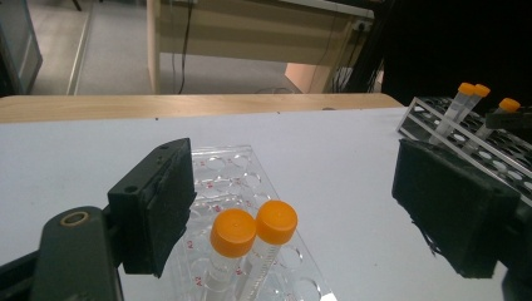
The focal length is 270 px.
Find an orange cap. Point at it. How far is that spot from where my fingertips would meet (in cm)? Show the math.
Where the fingertips would meet: pixel (289, 155), depth ≈ 11.2 cm
Orange cap: pixel (234, 231), depth ≈ 12.5 cm
Ahead = object depth - fingertip depth = 12.5 - 11.2 = 1.3 cm
Right of the fingertips ≈ -2.4 cm
Down from the fingertips ≈ 3.5 cm
Distance = sqrt(ahead^2 + right^2 + down^2) = sqrt(1.3^2 + (-2.4)^2 + 3.5^2) = 4.4 cm
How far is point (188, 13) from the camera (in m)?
1.34
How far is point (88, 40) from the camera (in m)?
2.17
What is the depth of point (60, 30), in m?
2.19
